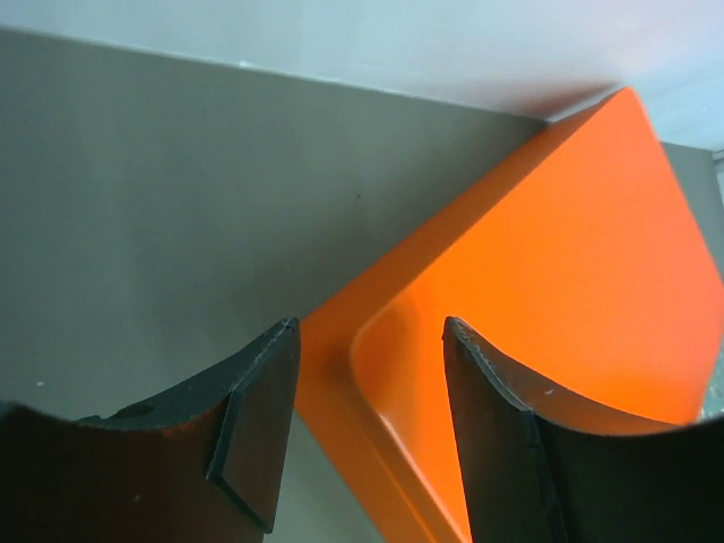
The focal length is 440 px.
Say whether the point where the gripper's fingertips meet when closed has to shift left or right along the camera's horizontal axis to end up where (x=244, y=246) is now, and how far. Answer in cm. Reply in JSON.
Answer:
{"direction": "left", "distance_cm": 5.5}

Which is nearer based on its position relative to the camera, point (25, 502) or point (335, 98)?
point (25, 502)

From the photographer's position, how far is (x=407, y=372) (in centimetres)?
15.6

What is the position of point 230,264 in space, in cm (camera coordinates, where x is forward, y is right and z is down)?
(19.1, -5.9, -0.3)

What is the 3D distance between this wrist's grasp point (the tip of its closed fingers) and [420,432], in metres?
0.041

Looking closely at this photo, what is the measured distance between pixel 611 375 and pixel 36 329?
261 millimetres

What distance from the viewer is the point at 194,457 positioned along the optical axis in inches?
2.48

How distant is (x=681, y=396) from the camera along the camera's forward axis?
0.927 ft

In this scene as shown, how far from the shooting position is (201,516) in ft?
0.230

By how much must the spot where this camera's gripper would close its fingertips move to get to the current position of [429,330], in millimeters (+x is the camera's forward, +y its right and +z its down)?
(16, 22, 3)

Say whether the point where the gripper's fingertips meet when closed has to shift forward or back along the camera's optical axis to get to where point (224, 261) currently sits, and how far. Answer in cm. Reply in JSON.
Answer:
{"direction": "forward", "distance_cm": 4.0}

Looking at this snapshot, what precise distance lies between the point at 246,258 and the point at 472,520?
137mm

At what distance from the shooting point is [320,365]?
154 mm

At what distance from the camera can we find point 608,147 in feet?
0.910

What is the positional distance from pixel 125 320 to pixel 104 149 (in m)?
0.066

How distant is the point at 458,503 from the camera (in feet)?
0.520

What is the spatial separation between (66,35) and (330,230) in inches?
5.15

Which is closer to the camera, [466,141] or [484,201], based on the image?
[484,201]

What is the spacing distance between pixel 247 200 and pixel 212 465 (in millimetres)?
147

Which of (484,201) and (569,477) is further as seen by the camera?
(484,201)

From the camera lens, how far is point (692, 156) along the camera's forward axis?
0.594 m

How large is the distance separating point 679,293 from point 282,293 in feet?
0.908

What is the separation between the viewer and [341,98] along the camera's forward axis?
239mm

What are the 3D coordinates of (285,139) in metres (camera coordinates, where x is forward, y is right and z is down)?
(0.215, -0.040, -0.065)

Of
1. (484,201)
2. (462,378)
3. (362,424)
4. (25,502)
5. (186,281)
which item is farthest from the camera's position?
(484,201)

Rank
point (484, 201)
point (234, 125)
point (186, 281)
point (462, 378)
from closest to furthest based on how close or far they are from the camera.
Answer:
point (462, 378) < point (186, 281) < point (234, 125) < point (484, 201)

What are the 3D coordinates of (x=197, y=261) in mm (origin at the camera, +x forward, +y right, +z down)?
(183, -71, -4)
